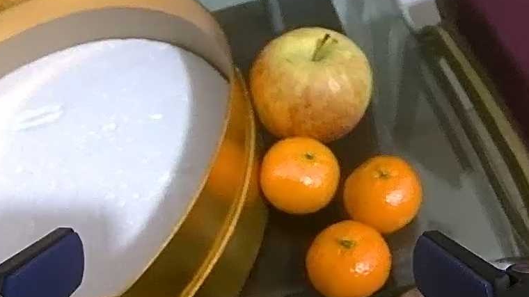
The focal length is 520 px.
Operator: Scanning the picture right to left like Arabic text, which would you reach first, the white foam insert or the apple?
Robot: the apple
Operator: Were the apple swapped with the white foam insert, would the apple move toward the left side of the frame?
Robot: yes
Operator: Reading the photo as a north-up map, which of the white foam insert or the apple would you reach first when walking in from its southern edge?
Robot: the white foam insert
